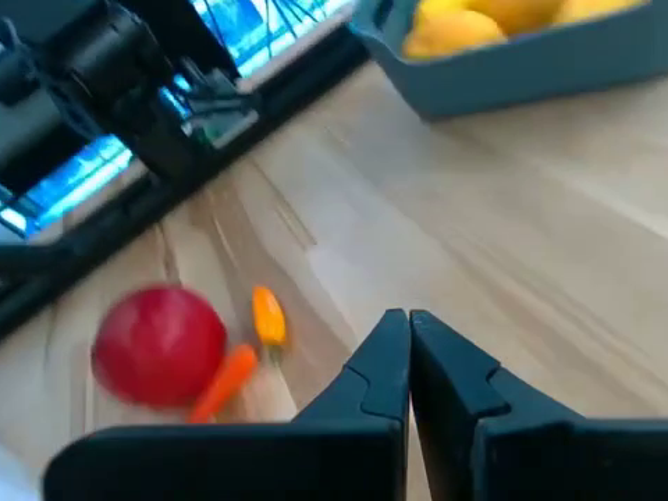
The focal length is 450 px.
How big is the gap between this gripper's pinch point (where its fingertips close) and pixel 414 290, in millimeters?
130

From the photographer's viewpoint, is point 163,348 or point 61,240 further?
point 61,240

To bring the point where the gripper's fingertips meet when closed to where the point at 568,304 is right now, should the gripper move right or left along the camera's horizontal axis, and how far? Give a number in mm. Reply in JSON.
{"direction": "right", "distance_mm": 82}

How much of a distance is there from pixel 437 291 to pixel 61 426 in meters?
0.269

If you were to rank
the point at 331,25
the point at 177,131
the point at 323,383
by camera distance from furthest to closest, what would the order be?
the point at 331,25 → the point at 177,131 → the point at 323,383

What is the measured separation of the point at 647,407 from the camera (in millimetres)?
149

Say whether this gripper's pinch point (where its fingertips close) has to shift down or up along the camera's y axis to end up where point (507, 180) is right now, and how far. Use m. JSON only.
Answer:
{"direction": "up", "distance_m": 0.059}

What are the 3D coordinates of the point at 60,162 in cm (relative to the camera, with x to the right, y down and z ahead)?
(-40.3, -13.1, 69.8)

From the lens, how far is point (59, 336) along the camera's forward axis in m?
0.397

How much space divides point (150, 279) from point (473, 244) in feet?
0.885

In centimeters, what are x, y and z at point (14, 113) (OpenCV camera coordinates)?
(-55.5, -23.9, 82.7)

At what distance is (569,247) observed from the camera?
0.671 ft

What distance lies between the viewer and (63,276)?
429 millimetres

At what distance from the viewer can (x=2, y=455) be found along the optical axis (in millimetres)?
326

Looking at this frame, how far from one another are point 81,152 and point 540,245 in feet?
2.290

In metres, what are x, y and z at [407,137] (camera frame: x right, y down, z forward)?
(0.054, -0.083, 0.328)

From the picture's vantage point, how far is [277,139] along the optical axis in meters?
0.433

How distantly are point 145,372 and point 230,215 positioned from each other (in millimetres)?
172

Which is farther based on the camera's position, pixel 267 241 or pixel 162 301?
pixel 267 241

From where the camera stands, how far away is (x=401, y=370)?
7.2 centimetres

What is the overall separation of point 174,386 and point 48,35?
27.0 cm

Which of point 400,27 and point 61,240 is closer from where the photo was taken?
point 400,27

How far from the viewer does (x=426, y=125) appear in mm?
324

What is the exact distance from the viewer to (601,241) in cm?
19.7

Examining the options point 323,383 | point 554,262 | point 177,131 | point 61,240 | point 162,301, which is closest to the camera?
point 554,262

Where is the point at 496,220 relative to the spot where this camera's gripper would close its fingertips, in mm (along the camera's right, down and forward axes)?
(68, -35, 129)

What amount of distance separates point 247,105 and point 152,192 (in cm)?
12.5
